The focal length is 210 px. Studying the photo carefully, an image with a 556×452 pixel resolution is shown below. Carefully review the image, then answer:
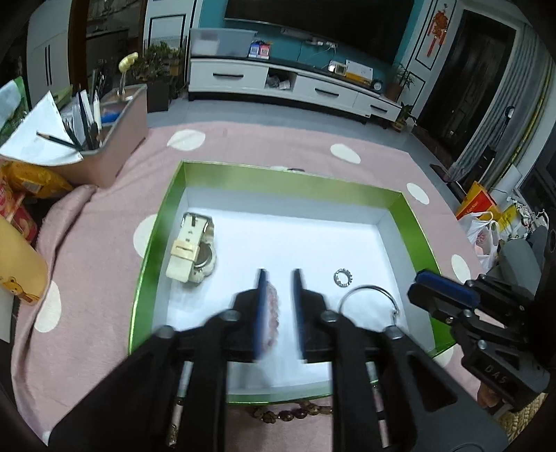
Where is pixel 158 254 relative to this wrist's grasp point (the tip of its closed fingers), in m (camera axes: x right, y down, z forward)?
(-0.095, -0.008, 0.019)

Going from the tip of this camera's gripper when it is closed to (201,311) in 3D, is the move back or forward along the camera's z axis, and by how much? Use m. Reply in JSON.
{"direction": "forward", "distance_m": 0.047}

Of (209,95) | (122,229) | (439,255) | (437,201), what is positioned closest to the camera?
(122,229)

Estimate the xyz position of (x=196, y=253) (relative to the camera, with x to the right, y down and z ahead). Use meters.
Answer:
(-0.064, 0.026, 0.159)

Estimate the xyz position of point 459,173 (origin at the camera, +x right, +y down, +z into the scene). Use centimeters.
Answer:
(190.3, -49.5, 160.2)

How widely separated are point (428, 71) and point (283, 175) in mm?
2833

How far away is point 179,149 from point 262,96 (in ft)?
5.00

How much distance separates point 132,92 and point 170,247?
30.4 cm

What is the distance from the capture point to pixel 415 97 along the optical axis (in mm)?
1892

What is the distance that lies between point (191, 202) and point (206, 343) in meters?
0.20

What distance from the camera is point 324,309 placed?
0.08m

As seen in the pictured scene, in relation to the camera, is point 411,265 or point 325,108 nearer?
point 411,265

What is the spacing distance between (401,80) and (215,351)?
2629 millimetres

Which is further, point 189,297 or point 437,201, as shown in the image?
point 437,201

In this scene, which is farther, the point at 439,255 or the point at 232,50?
the point at 232,50

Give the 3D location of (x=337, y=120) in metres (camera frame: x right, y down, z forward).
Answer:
(0.544, -0.907, 1.747)

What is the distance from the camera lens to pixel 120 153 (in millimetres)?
249

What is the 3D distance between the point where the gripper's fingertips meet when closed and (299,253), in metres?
0.12

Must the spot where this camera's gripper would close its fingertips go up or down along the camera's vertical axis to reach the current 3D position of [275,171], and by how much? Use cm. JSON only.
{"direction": "up", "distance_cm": 8.5}

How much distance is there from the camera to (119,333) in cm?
13.9

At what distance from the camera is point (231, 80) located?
1.35m

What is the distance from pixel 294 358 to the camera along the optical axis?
0.17 meters

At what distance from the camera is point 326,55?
4.988 ft

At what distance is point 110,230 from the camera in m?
0.20

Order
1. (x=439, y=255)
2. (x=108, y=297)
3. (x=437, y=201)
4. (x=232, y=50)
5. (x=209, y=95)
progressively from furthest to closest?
(x=209, y=95), (x=232, y=50), (x=437, y=201), (x=439, y=255), (x=108, y=297)

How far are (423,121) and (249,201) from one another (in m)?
3.06

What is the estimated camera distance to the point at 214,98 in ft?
4.83
